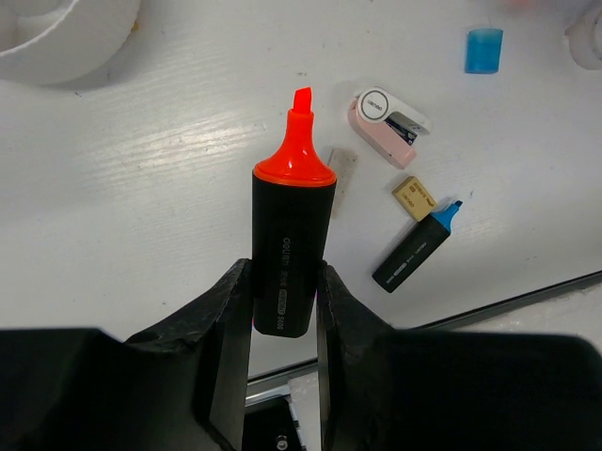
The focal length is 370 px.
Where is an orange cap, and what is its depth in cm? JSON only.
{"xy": [295, 166], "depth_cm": 11.7}
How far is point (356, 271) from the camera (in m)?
0.324
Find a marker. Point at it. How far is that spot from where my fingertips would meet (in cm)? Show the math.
Where the fingertips would meet: at (286, 270), depth ≈ 14.9 cm
Marker: at (425, 239), depth ≈ 31.1 cm
Ahead = object depth − fingertip depth = 31.1 − 14.9 = 16.2 cm
Right of the fingertips ≈ 11.1 cm
Down from the fingertips ≈ -0.8 cm
Straight-line distance = √(ahead² + right² + down²) = √(16.2² + 11.1² + (-0.8)²) = 19.7 cm
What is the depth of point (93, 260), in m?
0.294
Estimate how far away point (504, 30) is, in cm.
29.8
